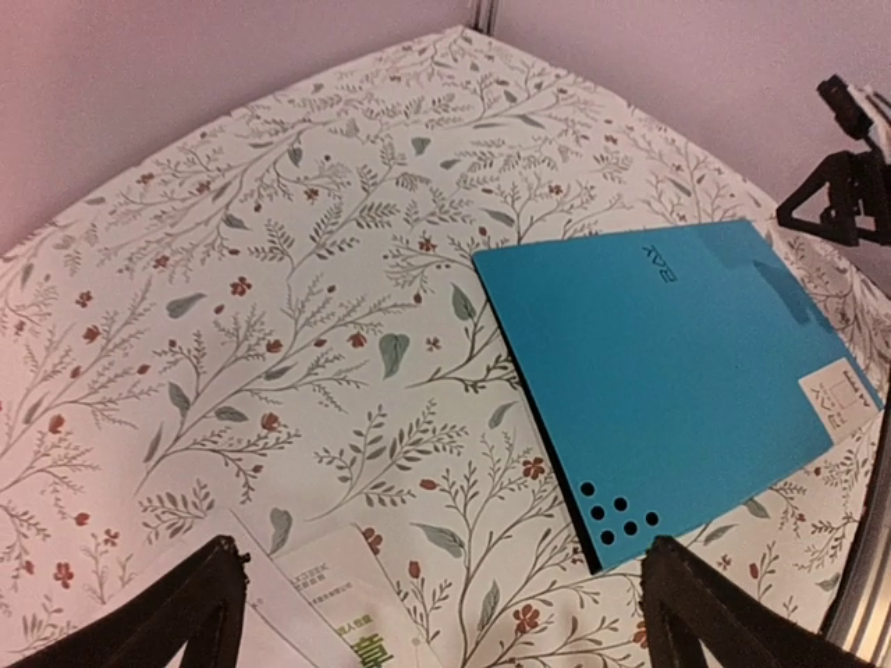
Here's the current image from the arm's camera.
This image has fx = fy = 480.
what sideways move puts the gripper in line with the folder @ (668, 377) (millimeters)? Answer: 150 millimeters to the right.
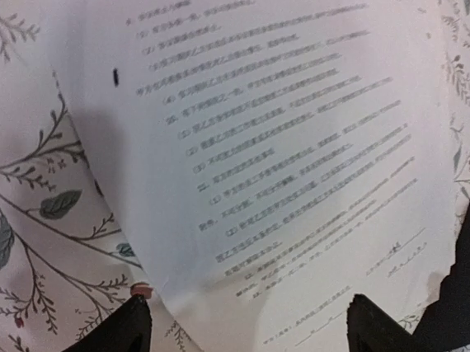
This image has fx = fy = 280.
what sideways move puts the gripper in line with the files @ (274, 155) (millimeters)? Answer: 13 millimeters to the right.
